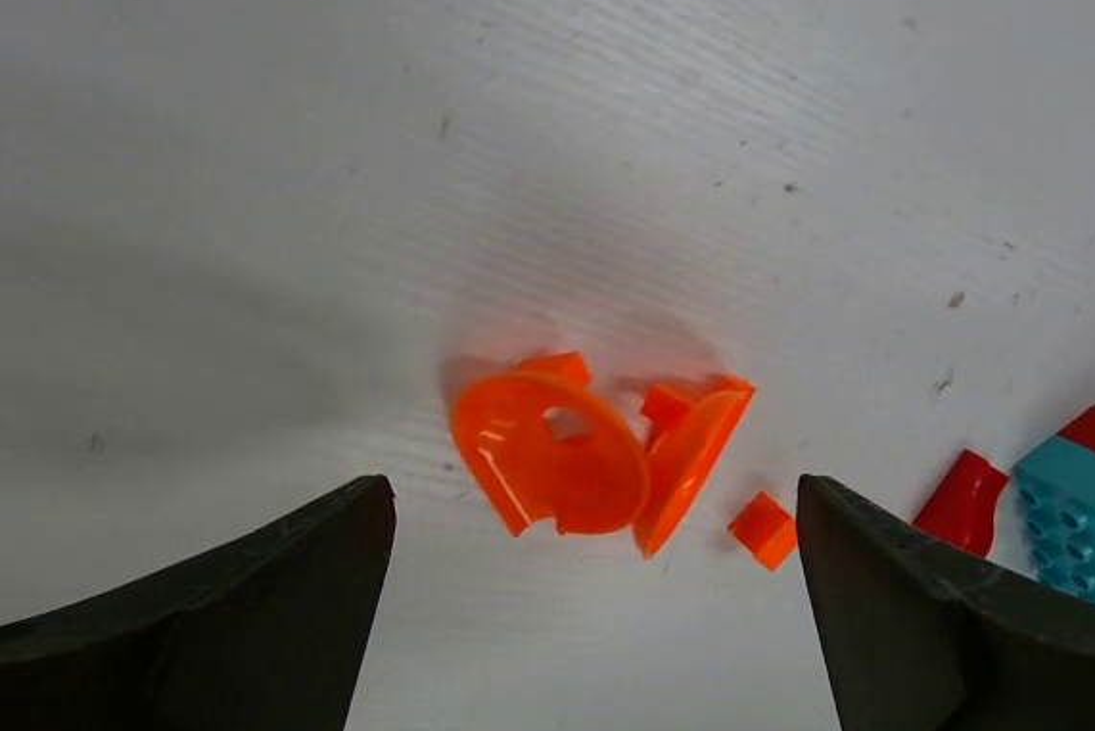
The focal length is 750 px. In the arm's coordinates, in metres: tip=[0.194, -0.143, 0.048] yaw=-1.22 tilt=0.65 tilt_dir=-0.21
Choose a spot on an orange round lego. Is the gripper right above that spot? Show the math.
Orange round lego: at (582, 476)
Spot straight below the gripper: (544, 437)
Error right in the picture ≈ 0.007 m
Error up in the picture ≈ -0.009 m
Picture right, in the arm's axes = (cos(yaw), sin(yaw)) = (cos(-1.22), sin(-1.22)) = (0.344, -0.939)
Picture up, in the arm's axes = (-sin(yaw), cos(yaw)) = (0.939, 0.344)
Move = error right × picture right + error up × picture up = 0.007 × (0.344, -0.939) + (-0.009) × (0.939, 0.344) = (-0.006, -0.010) m
New position = tip + move = (0.194, -0.143) + (-0.006, -0.010) = (0.188, -0.153) m
Distance to move = √((-0.006)² + (-0.010)²) = 0.012 m
Lined up (within 0.02 m)? 0.012 < 0.02, so yes
